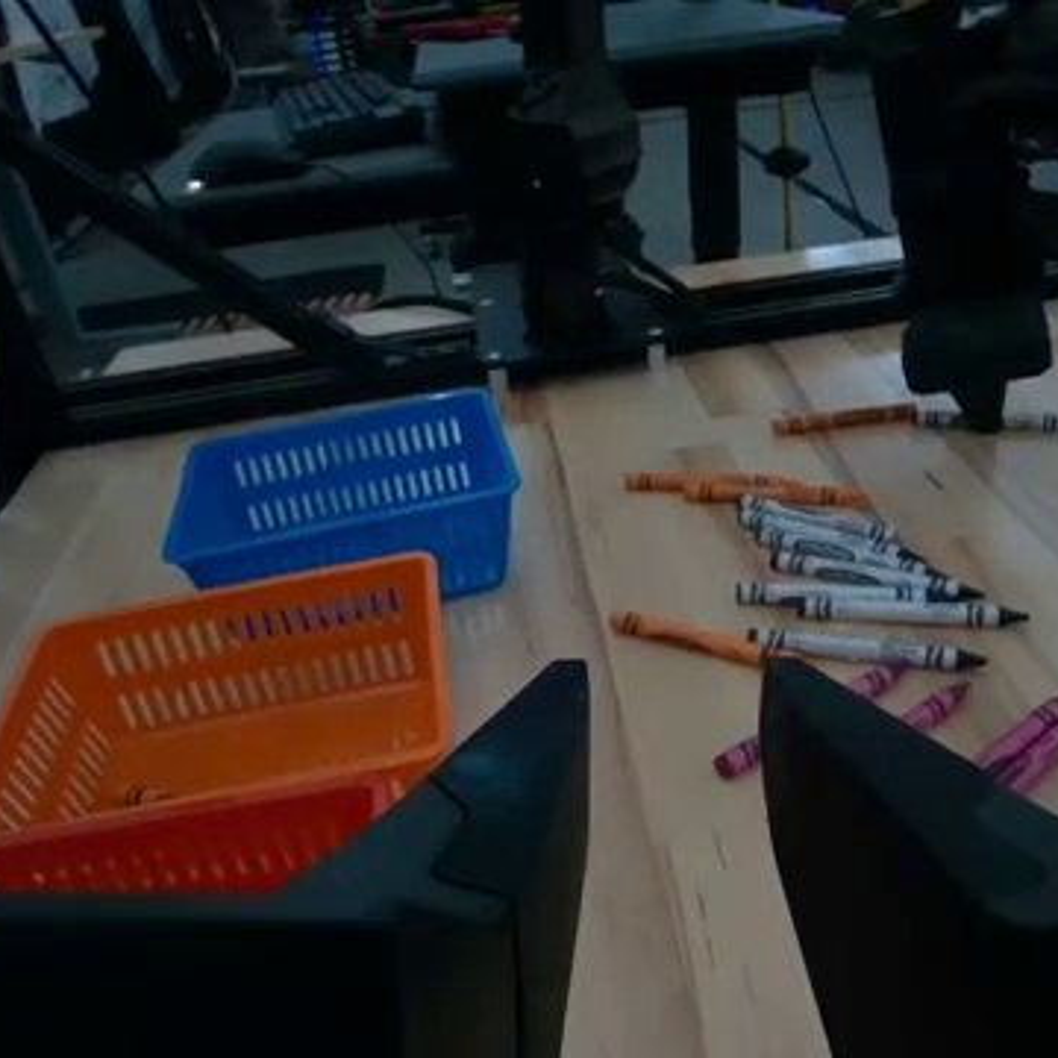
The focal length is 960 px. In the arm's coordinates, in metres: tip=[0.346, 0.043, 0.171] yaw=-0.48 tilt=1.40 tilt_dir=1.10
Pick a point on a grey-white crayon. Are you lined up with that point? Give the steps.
Grey-white crayon: at (971, 615)
Going straight down, the gripper lands: below the picture
Error right in the picture: about 0.133 m
Error up in the picture: about 0.235 m
Picture right, in the arm's axes = (cos(yaw), sin(yaw)) = (cos(-0.48), sin(-0.48)) = (0.887, -0.462)
Picture up, in the arm's axes = (-sin(yaw), cos(yaw)) = (0.462, 0.887)
Move = error right * picture right + error up * picture up = 0.133 * (0.887, -0.462) + 0.235 * (0.462, 0.887) = (0.227, 0.147) m
Goal = tip + move = (0.346, 0.043) + (0.227, 0.147) = (0.573, 0.190) m
Distance to move = sqrt(0.227^2 + 0.147^2) = 0.270 m
Lined up (within 0.02 m)? 0.270 >= 0.02, so no
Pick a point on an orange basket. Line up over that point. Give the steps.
Orange basket: at (254, 689)
Going straight down, the gripper lands: below the picture
Error right in the picture: about -0.158 m
Error up in the picture: about 0.214 m
Picture right, in the arm's axes = (cos(yaw), sin(yaw)) = (cos(-0.48), sin(-0.48)) = (0.887, -0.462)
Picture up, in the arm's axes = (-sin(yaw), cos(yaw)) = (0.462, 0.887)
Move = error right * picture right + error up * picture up = -0.158 * (0.887, -0.462) + 0.214 * (0.462, 0.887) = (-0.041, 0.263) m
Goal = tip + move = (0.346, 0.043) + (-0.041, 0.263) = (0.305, 0.306) m
Distance to move = sqrt((-0.041)^2 + 0.263^2) = 0.266 m
Already lined up (within 0.02 m)? 0.266 >= 0.02, so no
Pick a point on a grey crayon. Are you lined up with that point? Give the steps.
Grey crayon: at (927, 656)
Going straight down, the gripper lands: below the picture
Error right in the picture: about 0.108 m
Error up in the picture: about 0.212 m
Picture right, in the arm's axes = (cos(yaw), sin(yaw)) = (cos(-0.48), sin(-0.48)) = (0.887, -0.462)
Picture up, in the arm's axes = (-sin(yaw), cos(yaw)) = (0.462, 0.887)
Move = error right * picture right + error up * picture up = 0.108 * (0.887, -0.462) + 0.212 * (0.462, 0.887) = (0.194, 0.138) m
Goal = tip + move = (0.346, 0.043) + (0.194, 0.138) = (0.540, 0.181) m
Distance to move = sqrt(0.194^2 + 0.138^2) = 0.238 m
Lined up (within 0.02 m)? 0.238 >= 0.02, so no
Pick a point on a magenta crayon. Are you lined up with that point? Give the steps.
Magenta crayon: at (1044, 765)
Going straight down, the gripper lands: below the picture
Error right in the picture: about 0.130 m
Error up in the picture: about 0.152 m
Picture right, in the arm's axes = (cos(yaw), sin(yaw)) = (cos(-0.48), sin(-0.48)) = (0.887, -0.462)
Picture up, in the arm's axes = (-sin(yaw), cos(yaw)) = (0.462, 0.887)
Move = error right * picture right + error up * picture up = 0.130 * (0.887, -0.462) + 0.152 * (0.462, 0.887) = (0.186, 0.075) m
Goal = tip + move = (0.346, 0.043) + (0.186, 0.075) = (0.532, 0.118) m
Distance to move = sqrt(0.186^2 + 0.075^2) = 0.201 m
Lined up (within 0.02 m)? 0.201 >= 0.02, so no
